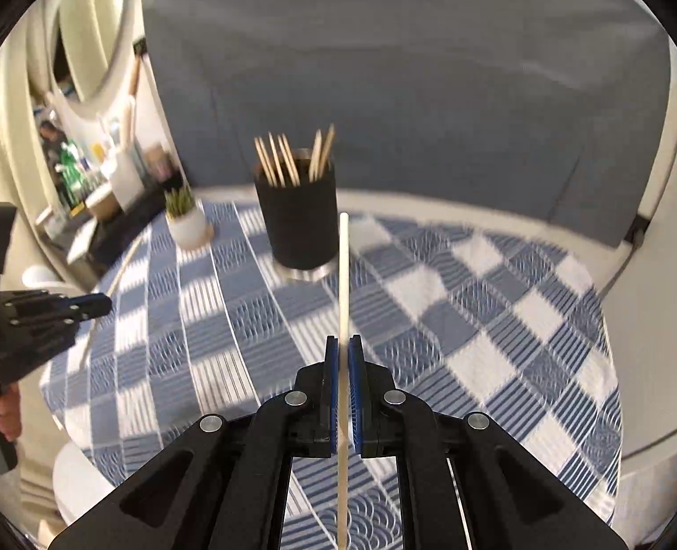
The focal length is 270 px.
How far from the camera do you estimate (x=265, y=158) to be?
1.111ft

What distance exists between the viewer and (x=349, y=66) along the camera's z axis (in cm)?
36.8

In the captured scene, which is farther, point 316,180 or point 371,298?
point 371,298

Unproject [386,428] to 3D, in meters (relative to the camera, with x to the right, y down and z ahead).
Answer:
(0.014, 0.045, 0.070)

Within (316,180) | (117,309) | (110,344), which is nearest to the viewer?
(316,180)

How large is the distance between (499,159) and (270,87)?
0.452m

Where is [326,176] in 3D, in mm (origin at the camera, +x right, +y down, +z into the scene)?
(-14, -119, 318)

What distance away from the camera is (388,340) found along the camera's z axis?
1.090ft

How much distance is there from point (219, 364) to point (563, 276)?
569 millimetres

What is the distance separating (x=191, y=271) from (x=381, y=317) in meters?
0.336

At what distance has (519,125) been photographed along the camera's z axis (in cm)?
34.6

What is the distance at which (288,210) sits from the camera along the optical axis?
12.77 inches

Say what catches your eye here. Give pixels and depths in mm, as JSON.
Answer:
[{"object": "white pot", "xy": [186, 221], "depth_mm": 435}, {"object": "black cylindrical holder", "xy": [299, 221], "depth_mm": 338}]

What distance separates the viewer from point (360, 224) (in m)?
0.493

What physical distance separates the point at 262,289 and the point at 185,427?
0.230m

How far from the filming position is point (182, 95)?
0.465 meters

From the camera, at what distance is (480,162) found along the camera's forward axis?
16.86 inches

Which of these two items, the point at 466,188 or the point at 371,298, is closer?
the point at 371,298
